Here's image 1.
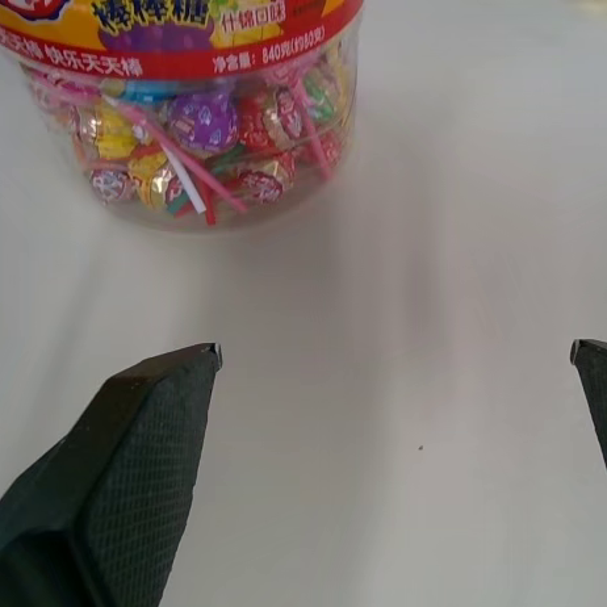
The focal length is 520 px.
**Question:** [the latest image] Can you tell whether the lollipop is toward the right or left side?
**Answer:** Left

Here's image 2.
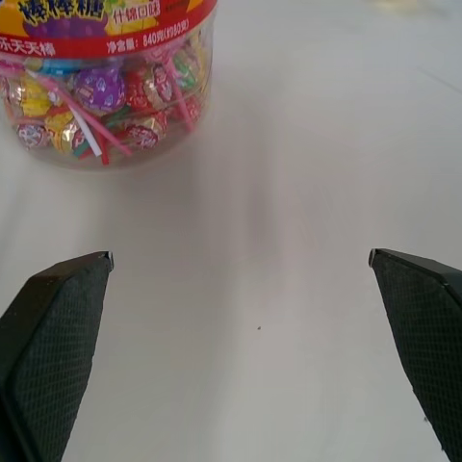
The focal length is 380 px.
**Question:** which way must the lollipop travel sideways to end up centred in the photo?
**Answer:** Right

